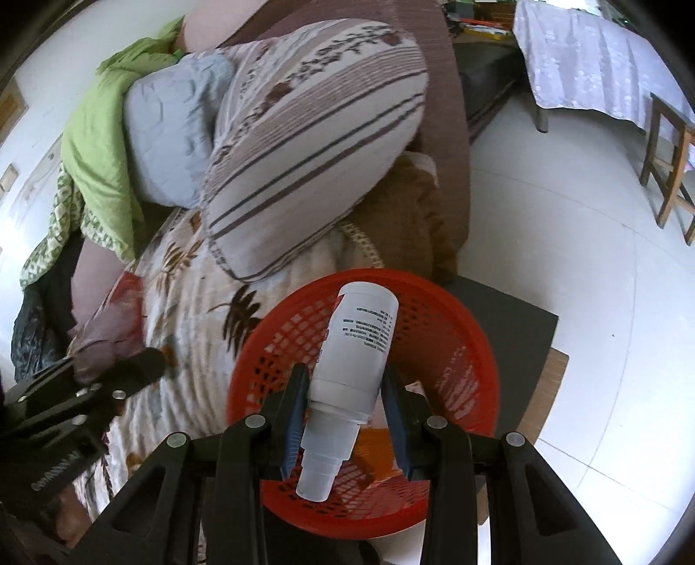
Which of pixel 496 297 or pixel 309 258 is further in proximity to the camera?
pixel 496 297

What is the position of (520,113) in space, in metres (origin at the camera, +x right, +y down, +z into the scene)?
(1.036, -1.090, 1.008)

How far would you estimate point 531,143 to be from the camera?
854 millimetres

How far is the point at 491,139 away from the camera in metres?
0.941

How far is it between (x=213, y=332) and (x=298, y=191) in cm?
18.3

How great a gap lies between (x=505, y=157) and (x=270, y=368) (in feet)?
3.871

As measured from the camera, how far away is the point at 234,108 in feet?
1.178

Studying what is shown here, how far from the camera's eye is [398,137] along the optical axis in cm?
22.1

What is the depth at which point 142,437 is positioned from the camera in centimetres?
23.2

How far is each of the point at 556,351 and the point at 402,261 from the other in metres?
0.341

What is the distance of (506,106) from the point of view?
3.515 ft

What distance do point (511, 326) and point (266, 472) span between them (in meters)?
0.362

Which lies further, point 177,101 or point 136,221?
point 136,221

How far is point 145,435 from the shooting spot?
23.3 cm

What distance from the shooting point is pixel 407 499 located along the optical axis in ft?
0.465

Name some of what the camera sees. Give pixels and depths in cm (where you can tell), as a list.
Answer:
- dark mat (517, 330): 31.1 cm
- white plastic bottle (359, 348): 10.6 cm
- red mesh basket (456, 343)

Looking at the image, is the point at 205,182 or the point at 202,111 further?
the point at 202,111

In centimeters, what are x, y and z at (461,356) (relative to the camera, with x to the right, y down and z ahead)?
(9.0, 4.3, 18.6)
